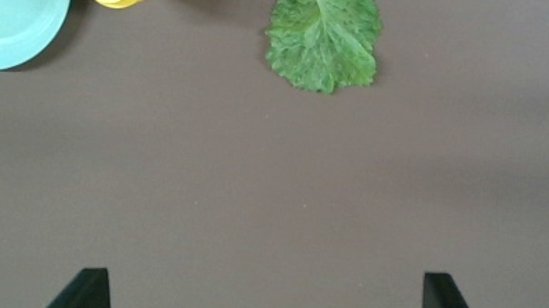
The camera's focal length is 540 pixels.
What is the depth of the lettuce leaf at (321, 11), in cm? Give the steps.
True size ~ 10.8 cm
Edge pixels: (273, 6), (380, 18)
Size in pixels = sqrt((380 - 273)**2 + (18 - 6)**2) = 108 px
Distance from the camera = focal length * true size / size in pixels = 540 * 10.8 / 108 = 54.0 cm
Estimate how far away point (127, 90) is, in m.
0.565
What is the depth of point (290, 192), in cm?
58.7
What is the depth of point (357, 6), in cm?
52.8
